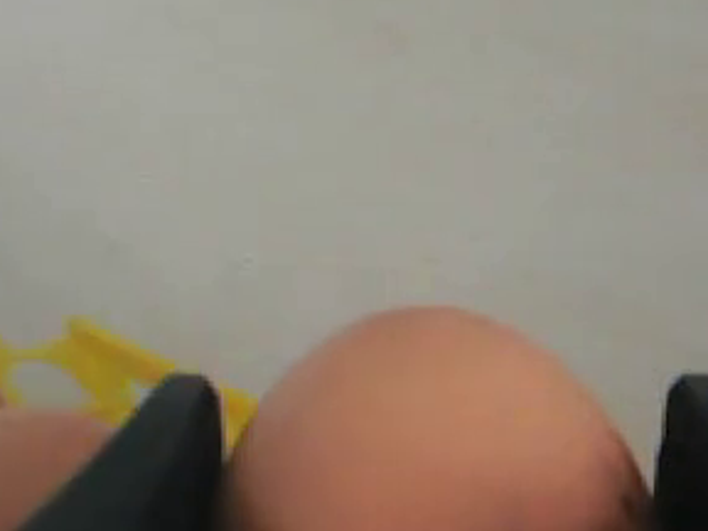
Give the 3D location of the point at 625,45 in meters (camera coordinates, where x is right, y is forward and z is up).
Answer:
(0.093, 0.407, 0.075)

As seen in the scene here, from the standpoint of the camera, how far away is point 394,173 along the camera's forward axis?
0.369 meters

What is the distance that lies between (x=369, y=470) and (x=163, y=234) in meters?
0.274

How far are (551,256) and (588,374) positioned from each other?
47 mm

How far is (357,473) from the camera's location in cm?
10.0

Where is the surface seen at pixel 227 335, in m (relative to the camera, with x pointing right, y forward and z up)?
(-0.033, 0.322, -0.018)

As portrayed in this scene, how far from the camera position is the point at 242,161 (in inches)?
15.41

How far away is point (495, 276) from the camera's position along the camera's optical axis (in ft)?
1.047

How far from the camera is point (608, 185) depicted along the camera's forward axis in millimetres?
342

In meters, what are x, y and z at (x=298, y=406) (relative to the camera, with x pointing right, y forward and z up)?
(-0.005, 0.109, -0.012)

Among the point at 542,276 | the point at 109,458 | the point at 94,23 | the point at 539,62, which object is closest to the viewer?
the point at 109,458

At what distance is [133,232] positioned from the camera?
37.0cm

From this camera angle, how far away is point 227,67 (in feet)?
1.471

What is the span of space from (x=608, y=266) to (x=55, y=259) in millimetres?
163

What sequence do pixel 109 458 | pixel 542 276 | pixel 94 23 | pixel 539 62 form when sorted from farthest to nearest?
1. pixel 94 23
2. pixel 539 62
3. pixel 542 276
4. pixel 109 458

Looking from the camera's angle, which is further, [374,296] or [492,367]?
[374,296]

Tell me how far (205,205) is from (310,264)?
2.02 inches

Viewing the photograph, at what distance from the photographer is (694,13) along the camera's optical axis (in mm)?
416

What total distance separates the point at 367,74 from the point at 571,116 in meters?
0.082

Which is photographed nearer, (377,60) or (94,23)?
(377,60)

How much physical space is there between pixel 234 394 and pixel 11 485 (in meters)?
0.120

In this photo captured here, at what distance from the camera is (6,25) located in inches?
20.31

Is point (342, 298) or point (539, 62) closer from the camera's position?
point (342, 298)
